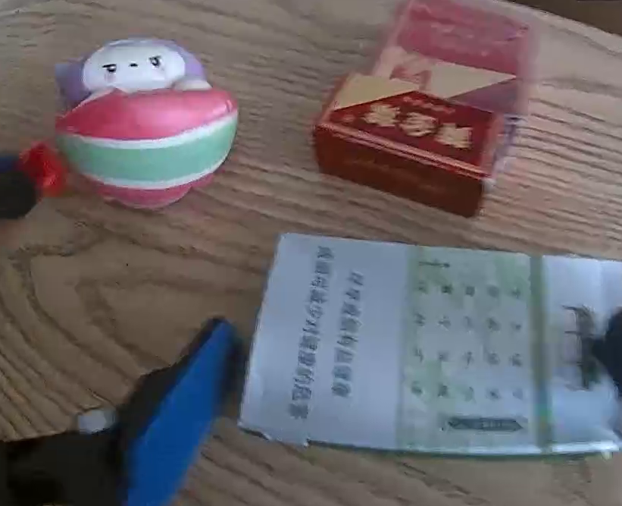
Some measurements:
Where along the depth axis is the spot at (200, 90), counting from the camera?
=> 12.8 centimeters, roughly.
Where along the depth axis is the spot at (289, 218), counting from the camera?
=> 14.3 centimeters, roughly.
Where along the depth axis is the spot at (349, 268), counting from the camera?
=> 11.7 centimeters, roughly.
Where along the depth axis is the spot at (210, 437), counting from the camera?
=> 11.3 centimeters, roughly.
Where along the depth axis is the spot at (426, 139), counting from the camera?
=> 12.3 centimeters, roughly.
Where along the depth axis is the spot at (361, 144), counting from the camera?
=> 12.7 centimeters, roughly.
